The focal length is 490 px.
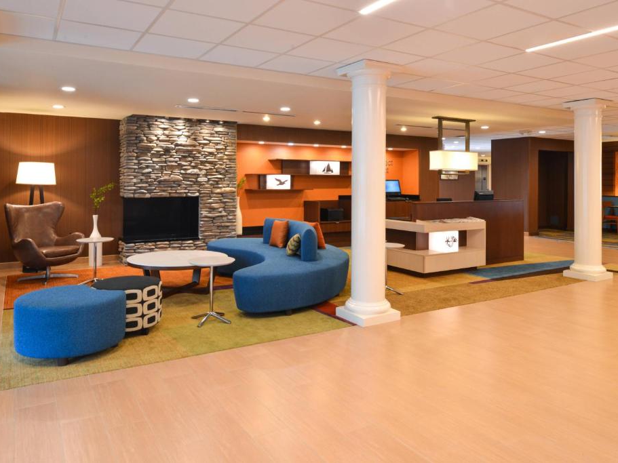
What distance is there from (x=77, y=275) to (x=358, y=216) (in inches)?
182

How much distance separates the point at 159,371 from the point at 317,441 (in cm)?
151

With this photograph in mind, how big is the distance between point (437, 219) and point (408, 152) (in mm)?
5027

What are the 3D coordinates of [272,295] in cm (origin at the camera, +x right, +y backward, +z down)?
(-38, -501, 66)

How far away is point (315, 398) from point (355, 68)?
3357 millimetres

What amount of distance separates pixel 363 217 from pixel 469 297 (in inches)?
80.8

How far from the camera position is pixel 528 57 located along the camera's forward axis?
492cm

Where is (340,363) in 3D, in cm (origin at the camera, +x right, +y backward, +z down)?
(25, -388, 104)

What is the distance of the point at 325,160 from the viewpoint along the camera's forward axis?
11273 millimetres

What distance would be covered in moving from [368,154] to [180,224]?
523 cm

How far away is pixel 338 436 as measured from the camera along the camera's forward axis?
273 cm

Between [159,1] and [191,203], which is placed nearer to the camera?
[159,1]

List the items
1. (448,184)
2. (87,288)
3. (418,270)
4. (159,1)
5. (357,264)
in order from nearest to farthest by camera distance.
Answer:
(159,1) → (87,288) → (357,264) → (418,270) → (448,184)

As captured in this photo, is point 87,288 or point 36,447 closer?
point 36,447

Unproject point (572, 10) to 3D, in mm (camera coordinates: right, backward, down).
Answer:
(1925, -3624, -1619)

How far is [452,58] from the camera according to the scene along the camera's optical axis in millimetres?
4928

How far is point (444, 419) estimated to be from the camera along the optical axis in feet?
9.66

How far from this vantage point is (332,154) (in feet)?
37.5

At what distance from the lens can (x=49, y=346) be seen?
11.9 feet

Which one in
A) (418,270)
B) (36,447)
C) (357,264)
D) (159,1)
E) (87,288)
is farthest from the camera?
(418,270)

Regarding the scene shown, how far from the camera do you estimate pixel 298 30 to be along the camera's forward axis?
13.3 ft

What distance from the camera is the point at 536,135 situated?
1283 centimetres
